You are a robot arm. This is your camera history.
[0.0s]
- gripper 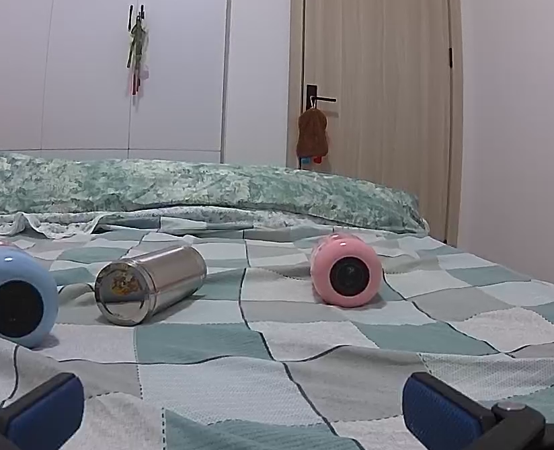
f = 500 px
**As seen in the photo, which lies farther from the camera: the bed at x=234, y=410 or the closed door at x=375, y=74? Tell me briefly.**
The closed door.

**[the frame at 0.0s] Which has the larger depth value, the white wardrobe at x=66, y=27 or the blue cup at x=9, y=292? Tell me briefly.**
The white wardrobe.

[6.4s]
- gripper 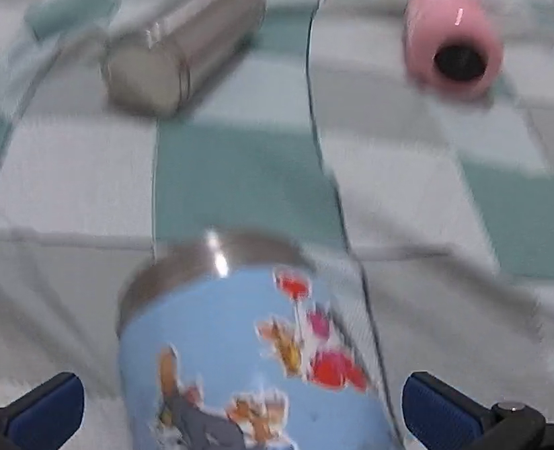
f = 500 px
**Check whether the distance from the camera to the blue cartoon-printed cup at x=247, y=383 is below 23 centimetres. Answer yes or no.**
Yes.

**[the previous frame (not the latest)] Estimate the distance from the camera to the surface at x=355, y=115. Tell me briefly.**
Looks like 238.9 centimetres.

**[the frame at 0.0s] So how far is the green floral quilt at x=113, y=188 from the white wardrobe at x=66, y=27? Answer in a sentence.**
My estimate is 144.7 centimetres.

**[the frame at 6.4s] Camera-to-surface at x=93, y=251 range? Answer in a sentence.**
The surface at x=93, y=251 sits about 23.6 centimetres away.

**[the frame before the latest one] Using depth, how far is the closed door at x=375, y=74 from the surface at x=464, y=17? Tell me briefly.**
Around 66.1 centimetres.

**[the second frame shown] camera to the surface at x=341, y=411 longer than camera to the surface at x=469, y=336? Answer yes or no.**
No.

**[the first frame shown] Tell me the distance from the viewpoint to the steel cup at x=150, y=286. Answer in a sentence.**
The depth is 44.9 centimetres.

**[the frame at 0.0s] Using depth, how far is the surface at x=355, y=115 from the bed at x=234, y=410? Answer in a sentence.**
It comes to 224.6 centimetres.

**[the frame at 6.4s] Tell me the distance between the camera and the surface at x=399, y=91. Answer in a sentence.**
It's about 38.5 centimetres away.

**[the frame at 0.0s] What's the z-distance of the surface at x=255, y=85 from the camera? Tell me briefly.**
Approximately 229.0 centimetres.

